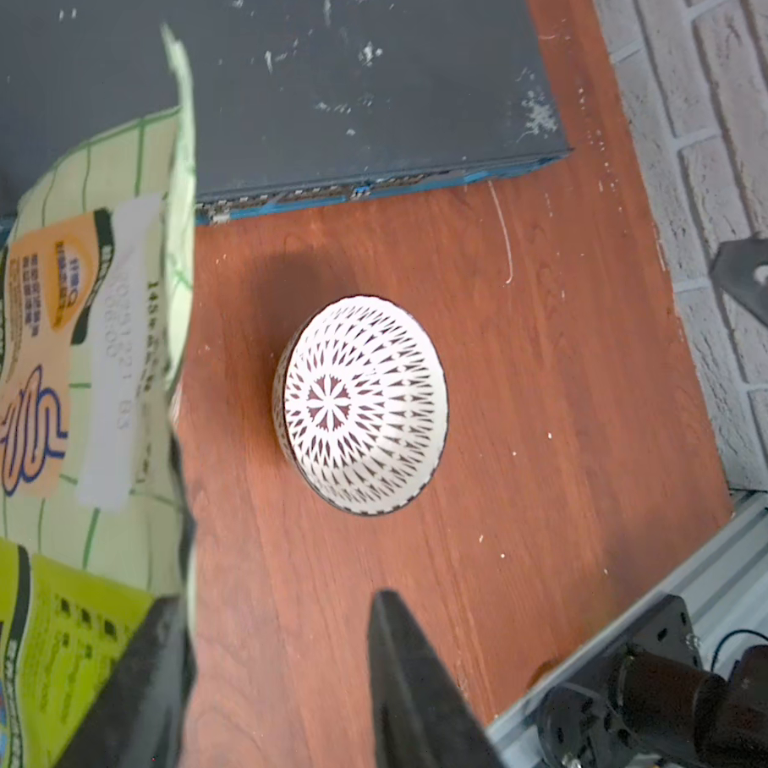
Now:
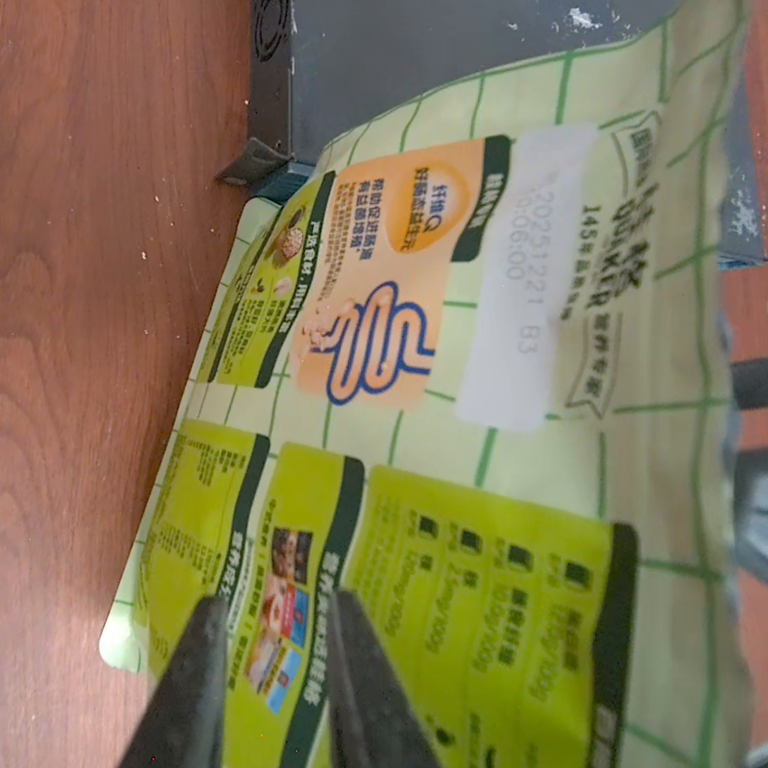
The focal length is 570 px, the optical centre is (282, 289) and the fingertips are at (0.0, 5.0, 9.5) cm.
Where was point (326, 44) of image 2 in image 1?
[12, 88]
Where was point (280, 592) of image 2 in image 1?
out of view
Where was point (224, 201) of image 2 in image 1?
out of view
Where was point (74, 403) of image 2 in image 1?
out of view
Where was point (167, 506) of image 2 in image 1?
out of view
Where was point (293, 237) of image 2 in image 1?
out of view
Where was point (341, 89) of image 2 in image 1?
[40, 128]
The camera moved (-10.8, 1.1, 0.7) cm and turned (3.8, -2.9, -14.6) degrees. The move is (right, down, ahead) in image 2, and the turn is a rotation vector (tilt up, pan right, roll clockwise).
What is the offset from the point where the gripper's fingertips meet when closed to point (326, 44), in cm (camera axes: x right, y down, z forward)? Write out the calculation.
Match in image 1: (12, 88)
Lens distortion: small
Corrected for the turn = (12, 88) rotated by (-3.8, 2.9, 14.6) degrees = (104, 78)
Disparity in x = 104 - 326 = -222 px
Pixels from centre = 104 - 282 = -178 px
Depth = (focal length · move right - pixels from centre · move ahead) / disparity = (570 · (-10.8) - (-178) · 0.7) / (-222) = (-6156 - (-124.6)) / (-222) = -6031.4 / (-222) = 27.2 cm
Right of the camera ≈ 2.1 cm
Down from the camera ≈ -11.0 cm
From the fingertips = (right, down, depth) - fingertips = (2.1, -11.0, 27.2) - (0.0, 5.0, 9.5) = (2.1, -16.0, 17.7) cm
Would closing now pinch that exact spot? no
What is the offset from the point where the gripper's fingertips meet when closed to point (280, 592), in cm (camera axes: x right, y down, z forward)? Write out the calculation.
Match in image 1: out of view, so can't triangulate
Depth by eye ≈ 15.0 cm
Right of the camera ≈ 0.0 cm
Down from the camera ≈ 7.5 cm
From the fingertips = (right, down, depth) - fingertips = (0.0, 7.5, 15.0) - (0.0, 5.0, 9.5) = (0.0, 2.5, 5.5) cm
Would closing now pinch that exact spot? no
